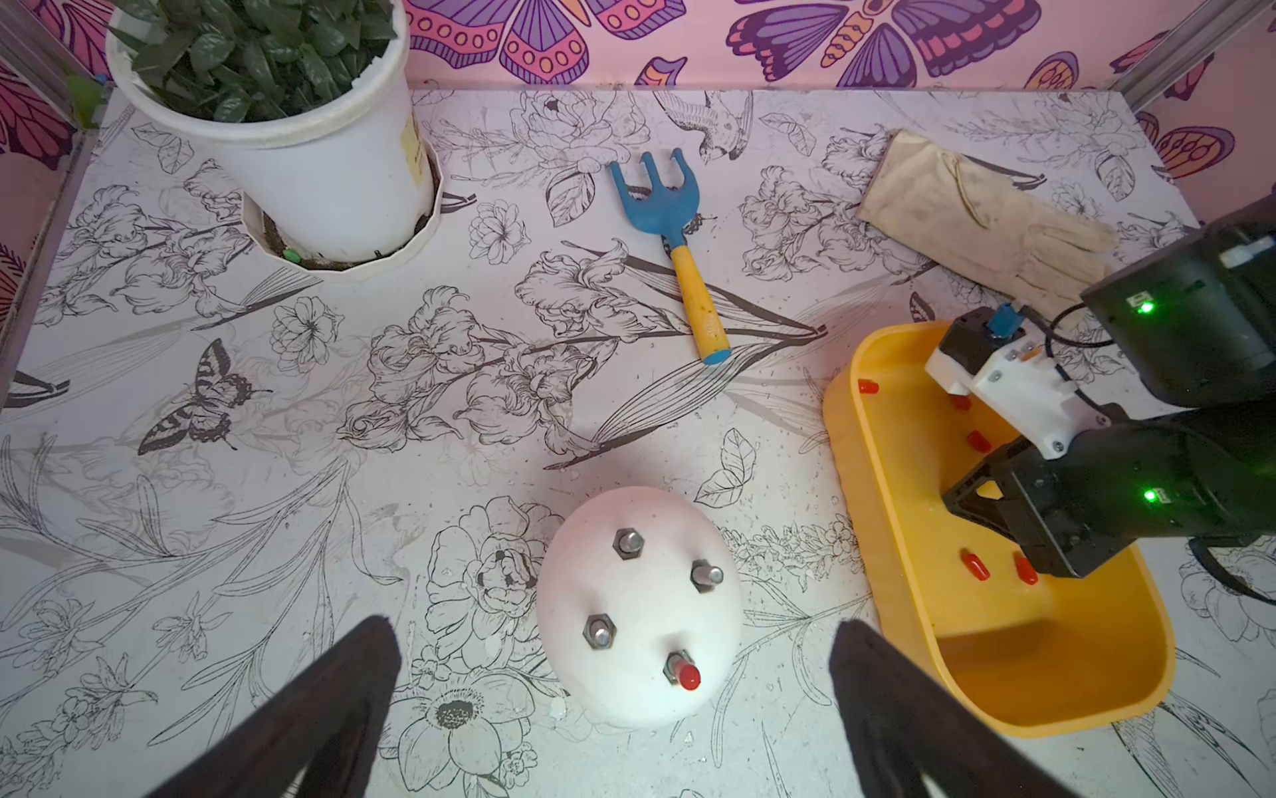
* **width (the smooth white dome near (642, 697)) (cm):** 10.7
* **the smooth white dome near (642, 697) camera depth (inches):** 8.2
